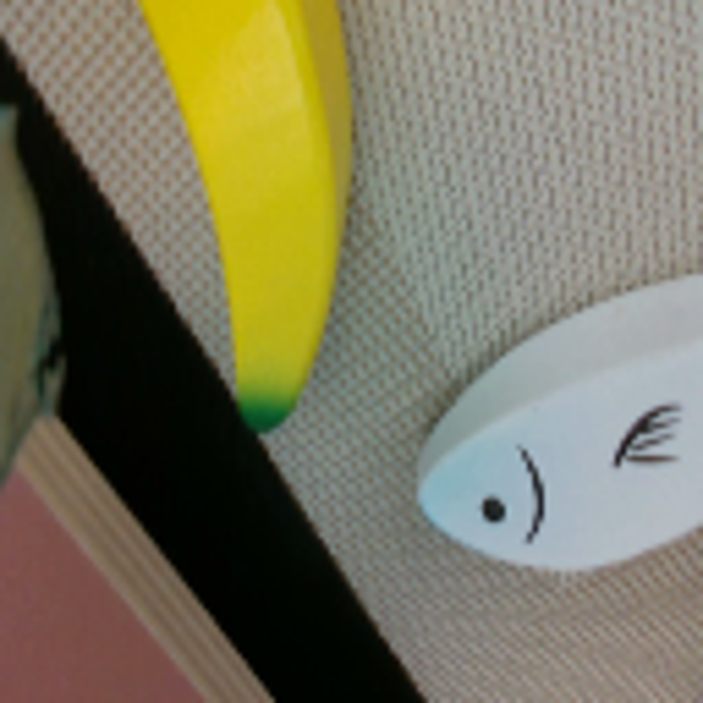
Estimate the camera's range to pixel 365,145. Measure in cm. around 12.1 cm
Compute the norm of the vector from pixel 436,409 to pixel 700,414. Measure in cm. around 5.0 cm
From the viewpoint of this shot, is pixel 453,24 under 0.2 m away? yes
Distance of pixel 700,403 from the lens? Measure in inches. around 4.9 in
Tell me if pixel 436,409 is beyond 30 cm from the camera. no
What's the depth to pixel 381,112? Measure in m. around 0.118 m
